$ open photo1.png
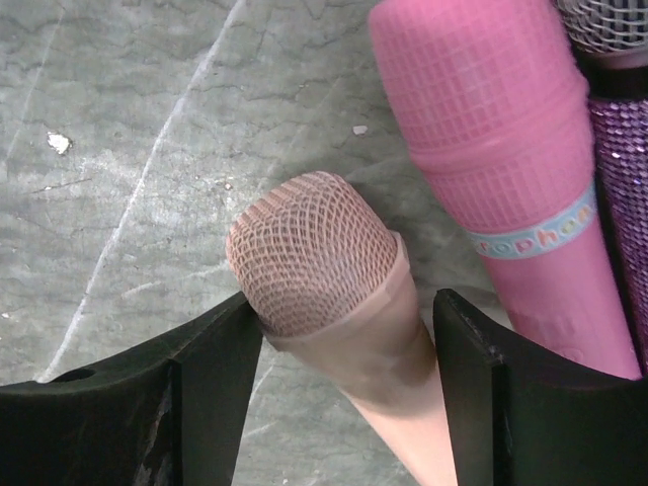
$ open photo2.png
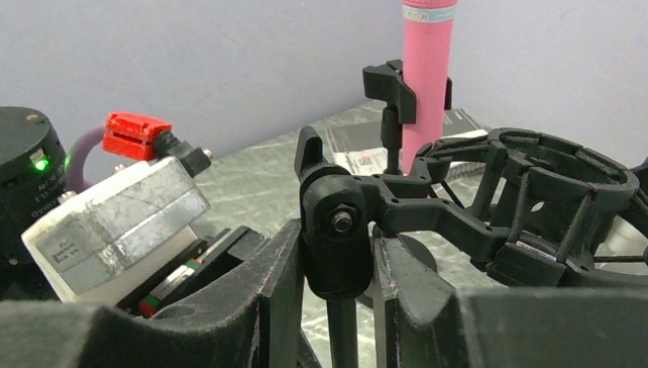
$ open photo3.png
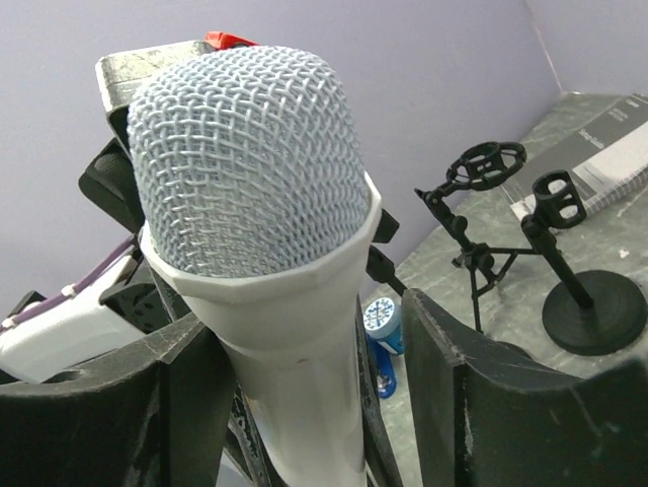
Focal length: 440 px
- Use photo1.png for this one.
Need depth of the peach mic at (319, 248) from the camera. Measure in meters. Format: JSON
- {"answer_m": 0.119}
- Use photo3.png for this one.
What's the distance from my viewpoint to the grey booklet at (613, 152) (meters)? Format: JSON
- {"answer_m": 0.624}
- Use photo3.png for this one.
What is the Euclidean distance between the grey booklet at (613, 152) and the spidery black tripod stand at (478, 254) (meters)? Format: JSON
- {"answer_m": 0.269}
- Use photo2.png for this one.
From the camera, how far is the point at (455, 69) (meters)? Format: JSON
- {"answer_m": 0.785}
